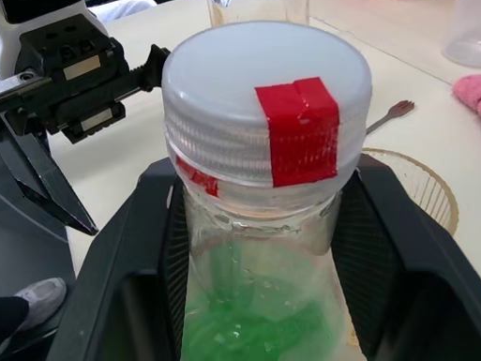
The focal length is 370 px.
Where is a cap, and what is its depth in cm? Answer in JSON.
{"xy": [266, 112], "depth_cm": 5.5}
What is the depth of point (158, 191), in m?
0.071
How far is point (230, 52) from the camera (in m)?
0.070
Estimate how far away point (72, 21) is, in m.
0.177
